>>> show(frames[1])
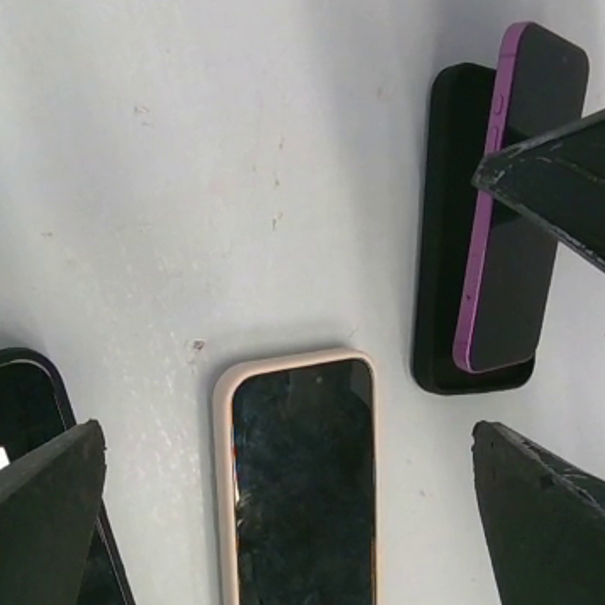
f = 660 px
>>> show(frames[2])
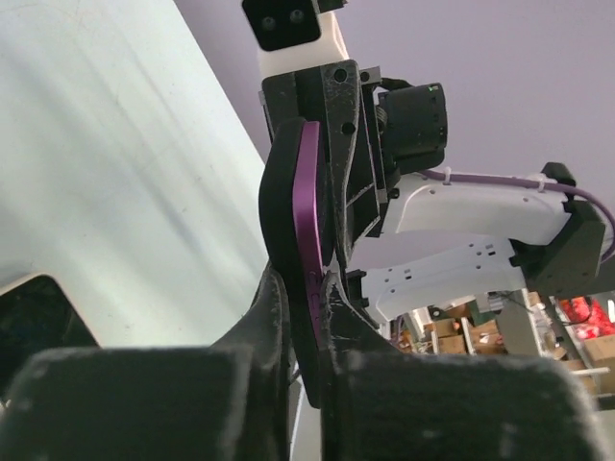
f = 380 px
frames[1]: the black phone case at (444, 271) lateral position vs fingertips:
right 7.1 cm
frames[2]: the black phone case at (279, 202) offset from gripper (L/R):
left 0.9 cm
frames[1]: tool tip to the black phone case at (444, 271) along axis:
14.2 cm
